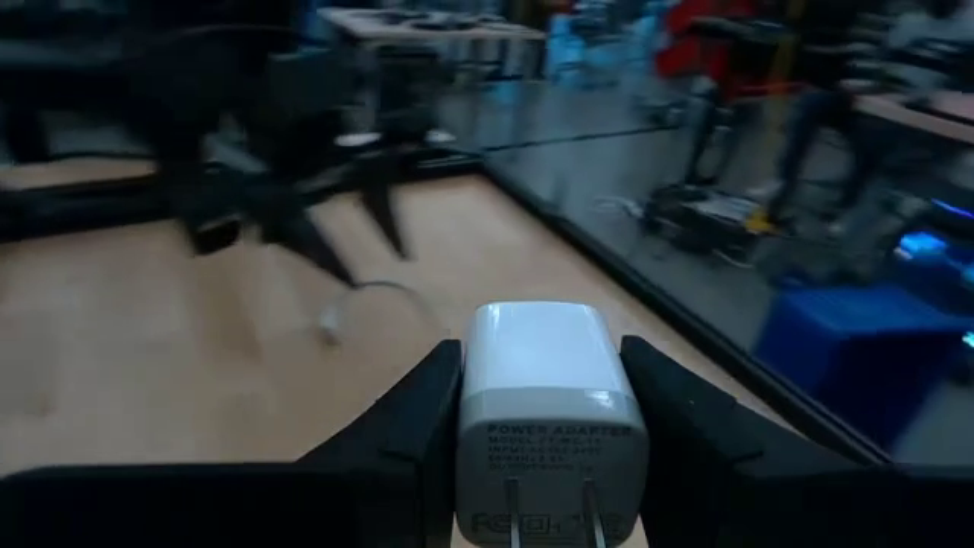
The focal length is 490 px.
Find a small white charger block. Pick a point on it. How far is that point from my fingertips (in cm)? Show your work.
Where the fingertips would meet: pixel (539, 360), depth ≈ 10.9 cm
Small white charger block: pixel (553, 436), depth ≈ 7.6 cm
Forward = object depth − fingertip depth = 7.6 − 10.9 = -3.3 cm
Right of the fingertips ≈ -0.1 cm
Down from the fingertips ≈ 0.6 cm
Total distance = √(forward² + right² + down²) = √((-3.3)² + (-0.1)² + 0.6²) = 3.4 cm
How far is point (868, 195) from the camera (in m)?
2.394
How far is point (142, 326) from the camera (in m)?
0.401
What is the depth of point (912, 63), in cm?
210.2
